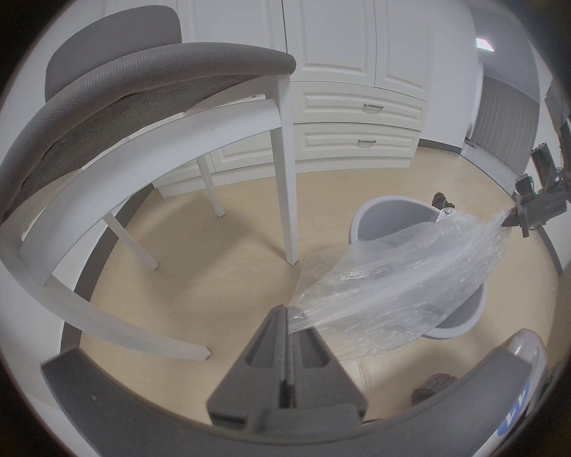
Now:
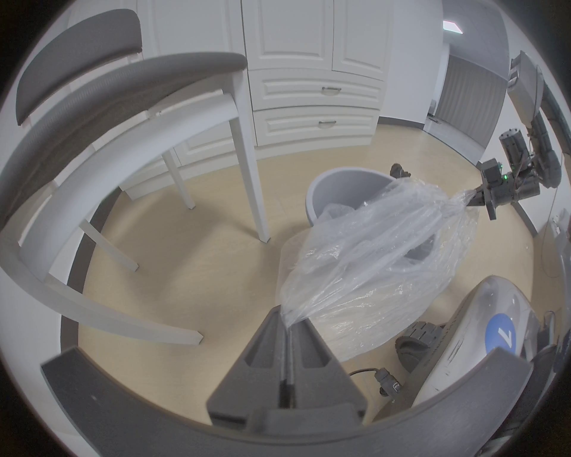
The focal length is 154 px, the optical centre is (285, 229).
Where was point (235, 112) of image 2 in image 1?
[279, 119]
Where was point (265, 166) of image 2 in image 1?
[300, 182]
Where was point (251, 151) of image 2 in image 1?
[291, 163]
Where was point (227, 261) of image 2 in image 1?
[249, 278]
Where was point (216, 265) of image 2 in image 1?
[237, 281]
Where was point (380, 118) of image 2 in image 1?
[420, 140]
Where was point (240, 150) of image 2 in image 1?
[279, 161]
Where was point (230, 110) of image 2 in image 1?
[272, 117]
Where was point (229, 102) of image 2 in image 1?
[272, 108]
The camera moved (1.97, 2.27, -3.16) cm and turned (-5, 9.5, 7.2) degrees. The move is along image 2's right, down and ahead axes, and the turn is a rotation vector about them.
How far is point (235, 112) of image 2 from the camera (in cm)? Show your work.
In image 1: (279, 119)
Lens distortion: too large to triangulate
Depth ≈ 18.9 cm
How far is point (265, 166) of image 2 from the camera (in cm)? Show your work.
In image 1: (300, 182)
Lens distortion: small
Without the rotation = (300, 182) rotated by (5, -9.5, -7.2) degrees = (267, 167)
Parallax in x = 267 − 265 = 2 px, too small to triangulate
Depth ≈ 75.3 cm
